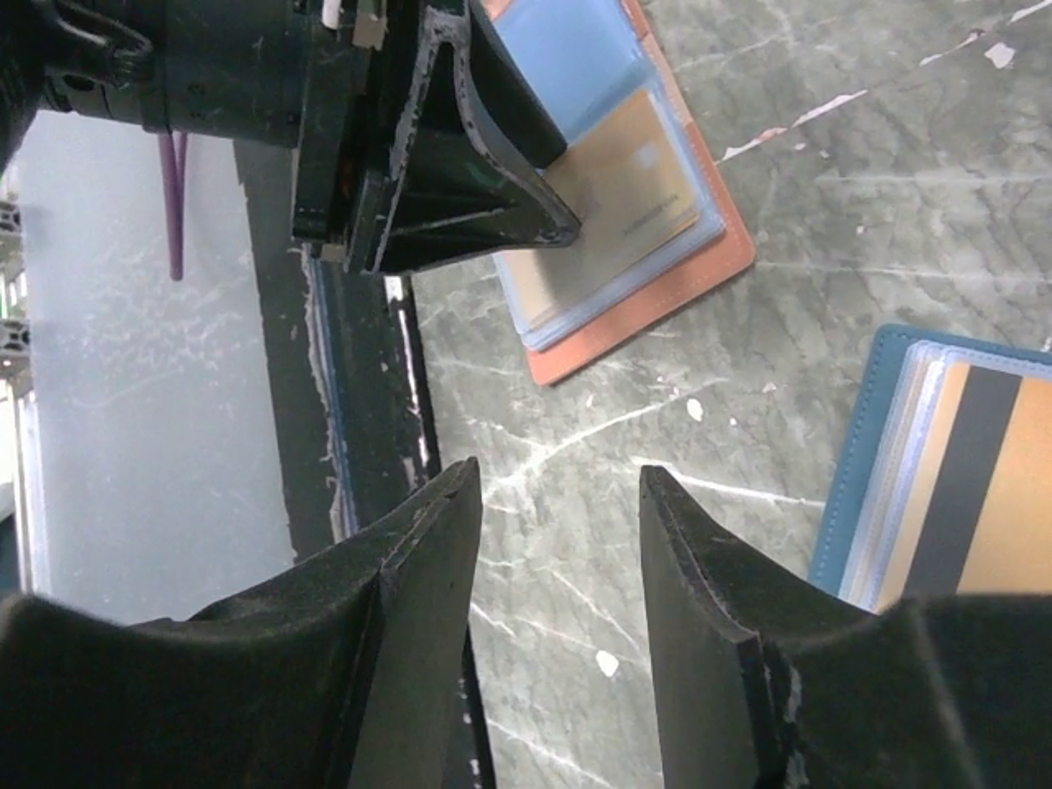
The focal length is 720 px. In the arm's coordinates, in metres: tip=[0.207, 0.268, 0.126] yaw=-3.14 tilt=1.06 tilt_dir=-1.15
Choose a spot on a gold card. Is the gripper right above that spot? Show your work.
Gold card: pixel (620, 181)
Where the gripper would land: (768, 462)
Error right in the picture ≈ -0.050 m
Error up in the picture ≈ 0.104 m
Picture right, in the arm's axes = (cos(yaw), sin(yaw)) = (cos(-3.14), sin(-3.14)) = (-1.000, -0.002)
Picture up, in the arm's axes = (-sin(yaw), cos(yaw)) = (0.002, -1.000)
Move = error right × picture right + error up × picture up = -0.050 × (-1.000, -0.002) + 0.104 × (0.002, -1.000) = (0.050, -0.104) m
Goal = tip + move = (0.207, 0.268) + (0.050, -0.104) = (0.257, 0.164) m
Distance to move = √(0.050² + (-0.104)²) = 0.115 m
Lined up (within 0.02 m)? 0.115 ≥ 0.02, so no
